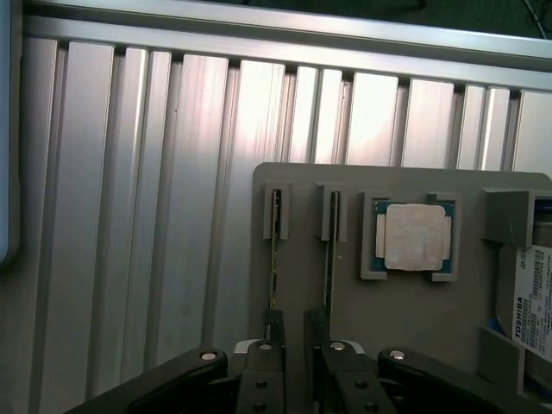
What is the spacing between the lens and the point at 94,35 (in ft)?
0.766

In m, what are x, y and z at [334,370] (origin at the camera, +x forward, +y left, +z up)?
(0.091, -0.016, -0.043)

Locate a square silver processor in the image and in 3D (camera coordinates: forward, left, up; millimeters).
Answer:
(414, 237), at (218, -90, -17)

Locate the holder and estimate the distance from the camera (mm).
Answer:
(406, 319), 232 mm

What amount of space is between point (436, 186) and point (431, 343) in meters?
0.109

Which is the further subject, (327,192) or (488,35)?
(488,35)

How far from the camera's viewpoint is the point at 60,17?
23.5cm

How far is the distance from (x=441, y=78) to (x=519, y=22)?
1.158m

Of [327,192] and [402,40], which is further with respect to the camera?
[402,40]

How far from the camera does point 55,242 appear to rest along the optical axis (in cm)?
23.6

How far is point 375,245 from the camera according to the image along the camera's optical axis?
221 millimetres

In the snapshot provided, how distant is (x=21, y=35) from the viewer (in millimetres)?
231

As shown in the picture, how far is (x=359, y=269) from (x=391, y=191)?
0.058m

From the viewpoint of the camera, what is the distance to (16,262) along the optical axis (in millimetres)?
236

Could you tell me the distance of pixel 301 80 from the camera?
9.32 inches

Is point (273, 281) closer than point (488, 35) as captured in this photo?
Yes

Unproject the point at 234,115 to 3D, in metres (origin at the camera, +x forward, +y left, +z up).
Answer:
(0.239, 0.029, 0.068)

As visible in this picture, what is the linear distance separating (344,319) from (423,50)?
0.196m

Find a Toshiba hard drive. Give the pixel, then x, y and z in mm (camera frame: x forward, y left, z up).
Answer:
(535,303), at (193, -150, -53)

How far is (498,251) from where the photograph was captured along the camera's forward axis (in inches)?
9.02
